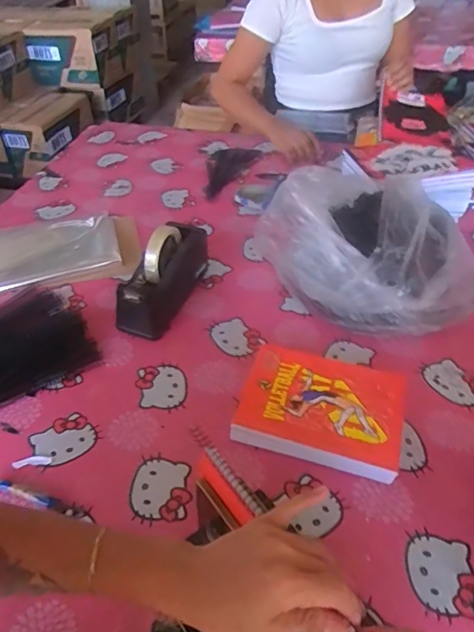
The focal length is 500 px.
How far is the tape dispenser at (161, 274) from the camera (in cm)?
82.7
